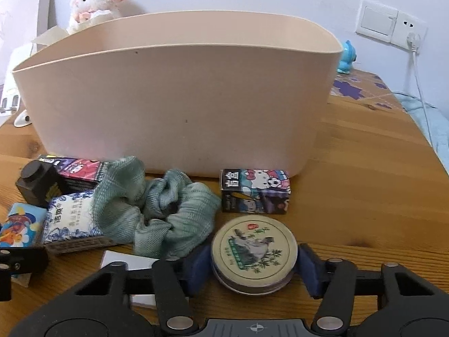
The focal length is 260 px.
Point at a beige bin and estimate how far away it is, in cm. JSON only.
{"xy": [199, 93], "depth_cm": 14.9}
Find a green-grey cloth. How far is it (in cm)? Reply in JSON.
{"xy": [131, 211], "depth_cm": 15.1}
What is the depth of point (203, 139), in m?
0.179
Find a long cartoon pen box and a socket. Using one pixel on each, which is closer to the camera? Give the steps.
Long cartoon pen box: at (248, 191), depth: about 18.5 cm
Socket: at (407, 23), depth: about 41.0 cm
Comparison: 18.5 < 41.0
Closer to the camera: long cartoon pen box
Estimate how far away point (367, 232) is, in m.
0.198
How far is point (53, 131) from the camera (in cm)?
17.2
